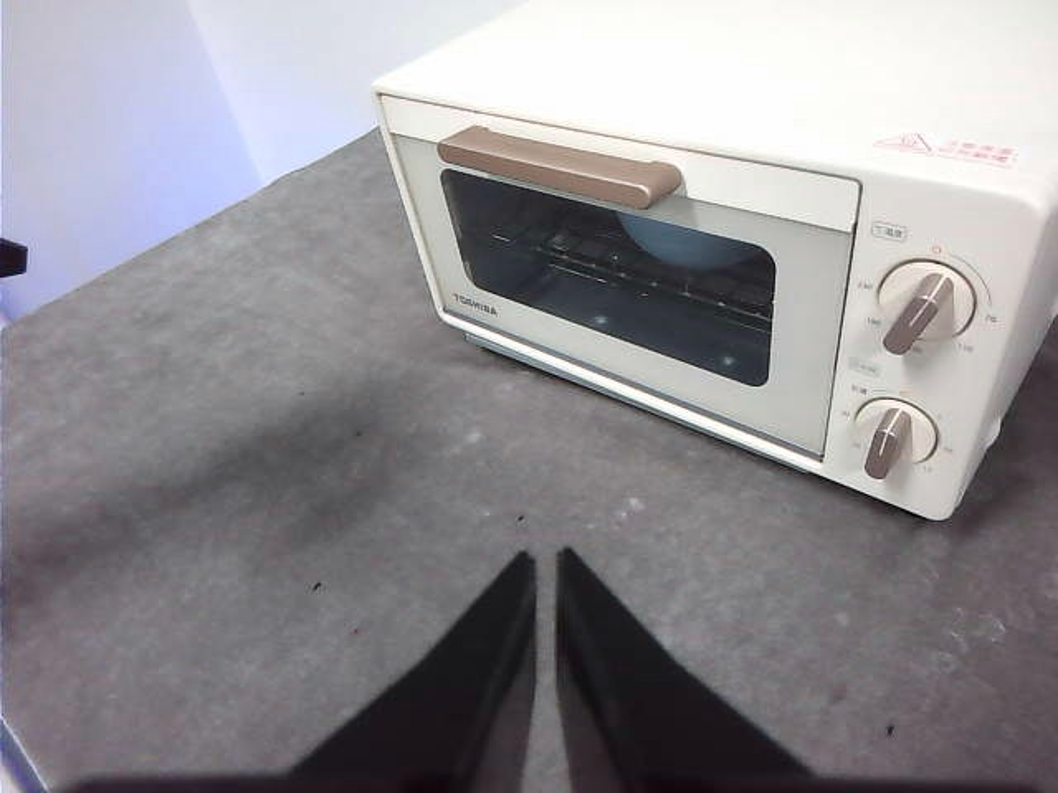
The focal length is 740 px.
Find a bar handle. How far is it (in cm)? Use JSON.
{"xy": [630, 182], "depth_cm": 33.2}
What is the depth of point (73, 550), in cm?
47.6
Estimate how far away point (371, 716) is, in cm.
7.6
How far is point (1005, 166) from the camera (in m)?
0.27
